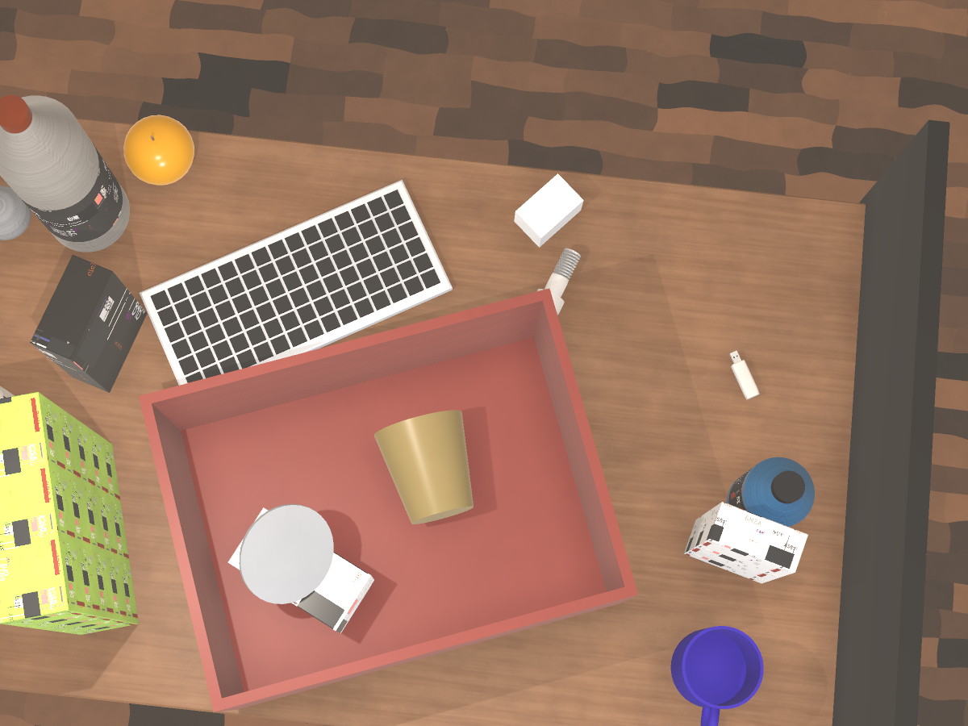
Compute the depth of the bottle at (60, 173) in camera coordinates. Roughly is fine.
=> 150 centimeters.
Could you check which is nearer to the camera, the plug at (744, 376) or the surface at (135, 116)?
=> The plug at (744, 376).
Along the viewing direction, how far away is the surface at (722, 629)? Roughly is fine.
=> 159 centimeters.
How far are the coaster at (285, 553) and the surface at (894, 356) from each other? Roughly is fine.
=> 61 centimeters.
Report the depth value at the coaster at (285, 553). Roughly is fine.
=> 156 centimeters.
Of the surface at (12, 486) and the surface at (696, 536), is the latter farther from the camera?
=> Yes.
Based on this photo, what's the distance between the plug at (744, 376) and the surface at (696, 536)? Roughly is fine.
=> 19 centimeters.
